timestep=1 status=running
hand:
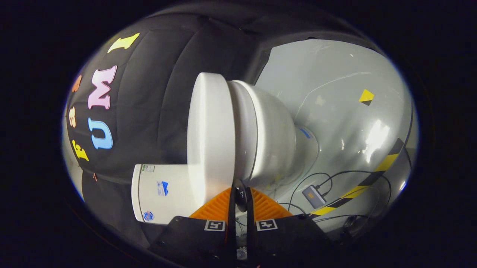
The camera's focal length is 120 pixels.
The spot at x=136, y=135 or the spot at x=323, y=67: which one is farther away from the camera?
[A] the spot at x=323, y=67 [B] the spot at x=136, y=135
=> B
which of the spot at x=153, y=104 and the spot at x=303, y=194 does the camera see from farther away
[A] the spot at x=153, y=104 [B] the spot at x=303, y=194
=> A
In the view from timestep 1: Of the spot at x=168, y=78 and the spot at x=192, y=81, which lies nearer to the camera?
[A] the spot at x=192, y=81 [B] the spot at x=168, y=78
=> B
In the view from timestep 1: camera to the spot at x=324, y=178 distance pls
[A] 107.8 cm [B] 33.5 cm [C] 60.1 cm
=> B
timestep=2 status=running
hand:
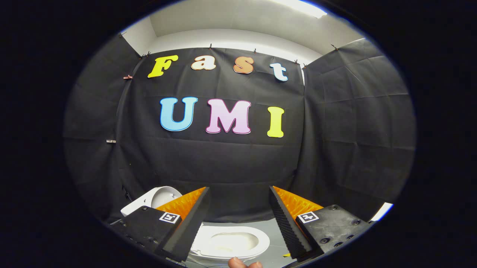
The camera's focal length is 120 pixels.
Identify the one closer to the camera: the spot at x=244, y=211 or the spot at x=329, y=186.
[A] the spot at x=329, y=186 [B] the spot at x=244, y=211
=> A
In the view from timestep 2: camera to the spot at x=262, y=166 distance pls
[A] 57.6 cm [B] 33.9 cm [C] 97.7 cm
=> C
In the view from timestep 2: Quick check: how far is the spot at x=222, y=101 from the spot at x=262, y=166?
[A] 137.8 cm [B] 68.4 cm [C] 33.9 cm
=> B
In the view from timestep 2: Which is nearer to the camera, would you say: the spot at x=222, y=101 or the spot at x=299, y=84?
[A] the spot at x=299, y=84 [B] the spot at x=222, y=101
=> B
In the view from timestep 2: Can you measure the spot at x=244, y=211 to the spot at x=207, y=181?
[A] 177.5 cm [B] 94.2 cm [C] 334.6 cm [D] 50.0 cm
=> D
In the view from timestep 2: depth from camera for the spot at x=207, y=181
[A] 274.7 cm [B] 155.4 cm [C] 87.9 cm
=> C
